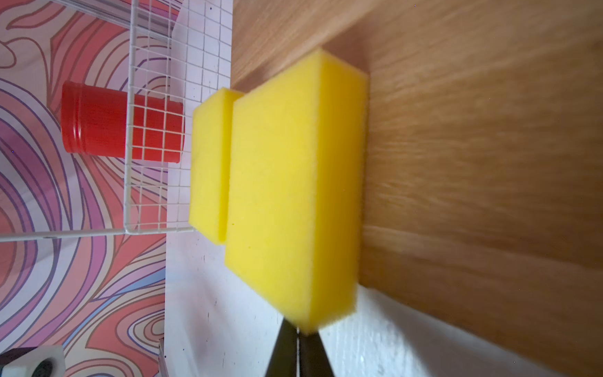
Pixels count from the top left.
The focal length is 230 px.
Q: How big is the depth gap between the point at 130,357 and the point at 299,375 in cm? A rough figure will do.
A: 48
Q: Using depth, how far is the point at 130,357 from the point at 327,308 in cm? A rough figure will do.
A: 73
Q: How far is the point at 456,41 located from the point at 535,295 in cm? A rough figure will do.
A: 6
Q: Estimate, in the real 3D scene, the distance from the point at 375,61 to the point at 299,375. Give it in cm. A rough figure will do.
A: 10
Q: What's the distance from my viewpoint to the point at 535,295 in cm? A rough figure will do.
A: 5
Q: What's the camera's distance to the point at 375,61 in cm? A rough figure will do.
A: 8
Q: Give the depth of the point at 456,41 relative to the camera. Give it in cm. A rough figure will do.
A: 6
